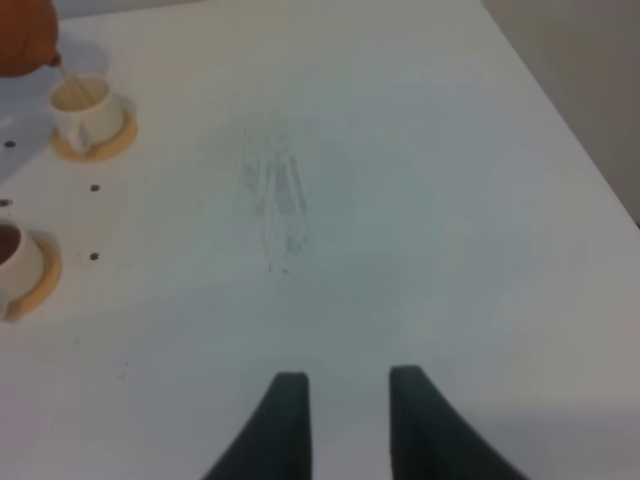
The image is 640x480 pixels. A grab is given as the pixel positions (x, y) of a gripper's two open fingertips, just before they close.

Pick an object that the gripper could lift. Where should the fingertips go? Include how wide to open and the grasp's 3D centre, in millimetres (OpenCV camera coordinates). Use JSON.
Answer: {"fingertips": [[43, 135], [135, 106]], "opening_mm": 72, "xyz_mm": [-177, -96, 473]}

